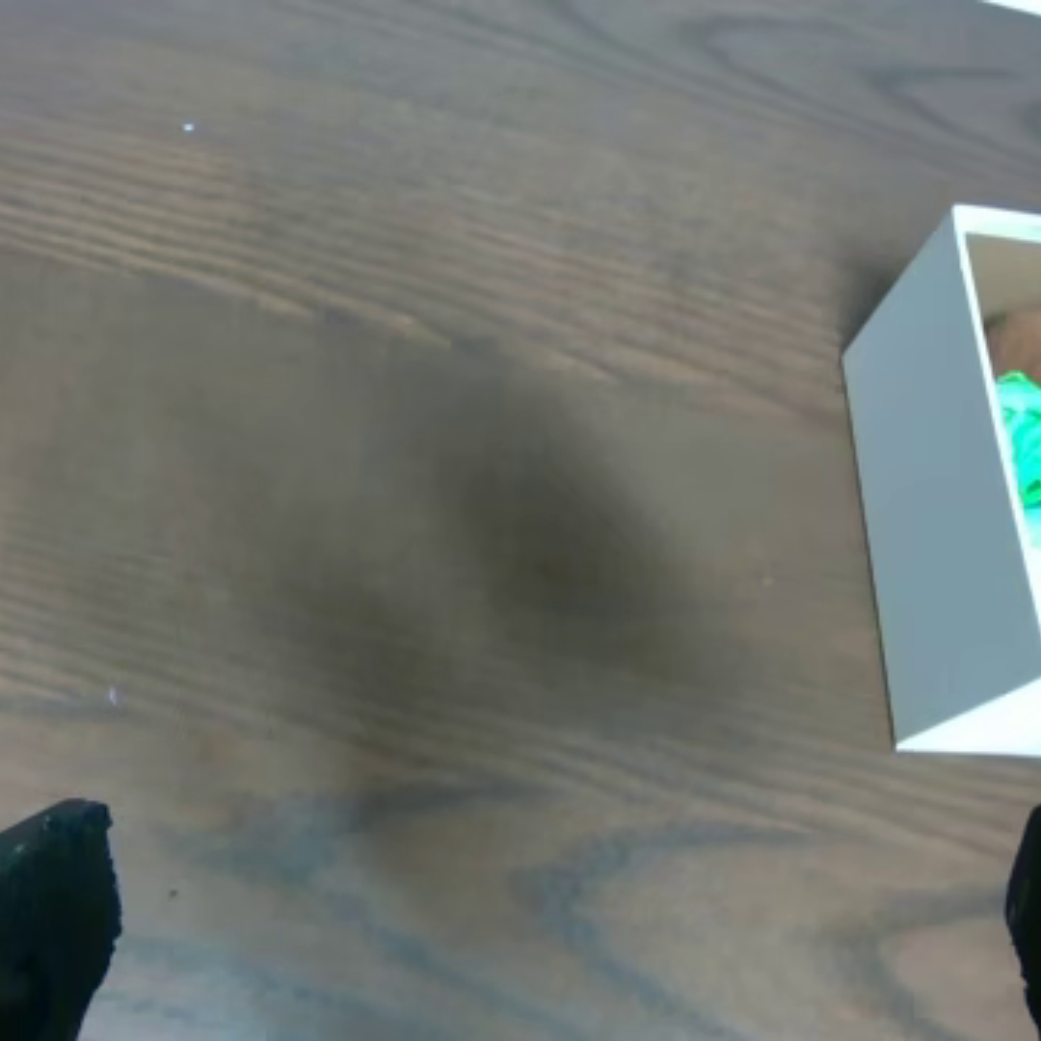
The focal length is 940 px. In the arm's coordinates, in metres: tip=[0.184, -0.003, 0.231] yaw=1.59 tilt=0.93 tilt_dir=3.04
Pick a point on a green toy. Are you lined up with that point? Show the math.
Green toy: pixel (1036, 420)
Spot straight below the gripper: (425, 948)
Offset right in the image ≈ 0.208 m
Offset up in the image ≈ 0.177 m
Image right, in the arm's axes = (cos(yaw), sin(yaw)) = (cos(1.59), sin(1.59)) = (-0.019, 1.000)
Image up, in the arm's axes = (-sin(yaw), cos(yaw)) = (-1.000, -0.019)
Move = offset right · image right + offset up · image up = 0.208 · (-0.019, 1.000) + 0.177 · (-1.000, -0.019) = (-0.181, 0.205) m
Goal = tip + move = (0.184, -0.003) + (-0.181, 0.205) = (0.003, 0.202) m
Distance to move = √((-0.181)² + 0.205²) = 0.273 m
Lined up (within 0.02 m)? 0.273 ≥ 0.02, so no
